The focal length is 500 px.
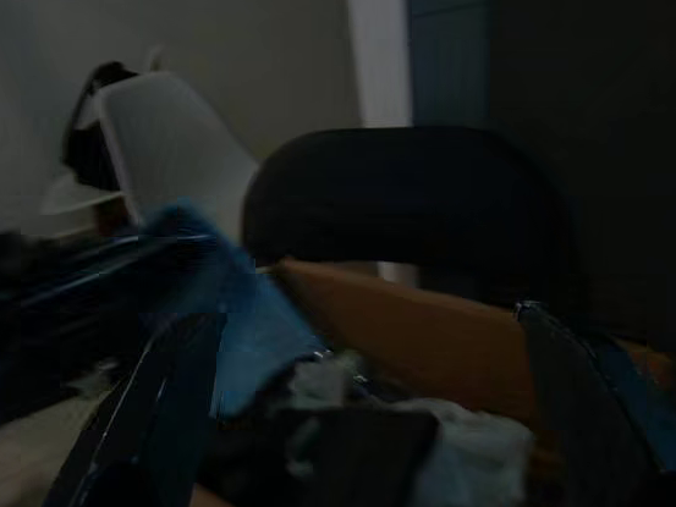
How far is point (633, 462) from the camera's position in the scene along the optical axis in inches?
2.73

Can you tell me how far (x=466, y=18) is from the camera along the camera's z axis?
0.64 metres

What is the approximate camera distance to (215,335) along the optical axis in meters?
0.10

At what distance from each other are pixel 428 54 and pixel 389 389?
42.9cm

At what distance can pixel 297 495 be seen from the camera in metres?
0.40

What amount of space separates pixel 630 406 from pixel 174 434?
0.223 ft

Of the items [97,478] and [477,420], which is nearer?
[97,478]

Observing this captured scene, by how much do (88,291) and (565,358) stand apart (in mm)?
135

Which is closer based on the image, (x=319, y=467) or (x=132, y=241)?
(x=132, y=241)

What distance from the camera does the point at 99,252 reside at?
0.505 feet

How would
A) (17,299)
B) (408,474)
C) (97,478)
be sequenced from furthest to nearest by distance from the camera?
(408,474)
(17,299)
(97,478)

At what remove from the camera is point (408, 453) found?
0.39 m

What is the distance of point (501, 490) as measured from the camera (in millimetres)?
449

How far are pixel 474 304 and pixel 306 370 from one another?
0.22 meters

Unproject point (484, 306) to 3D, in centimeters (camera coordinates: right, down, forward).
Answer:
(15.6, 5.6, 53.4)

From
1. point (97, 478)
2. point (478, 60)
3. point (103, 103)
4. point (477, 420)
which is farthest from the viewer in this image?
point (103, 103)

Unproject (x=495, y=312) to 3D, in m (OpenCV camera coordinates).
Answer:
(0.165, 0.061, 0.525)

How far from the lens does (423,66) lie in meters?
0.64

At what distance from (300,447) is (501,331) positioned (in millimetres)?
237

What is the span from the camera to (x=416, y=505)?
1.237 ft

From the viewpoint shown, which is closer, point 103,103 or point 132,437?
point 132,437

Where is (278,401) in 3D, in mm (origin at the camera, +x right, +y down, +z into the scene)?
(-63, 154, 520)
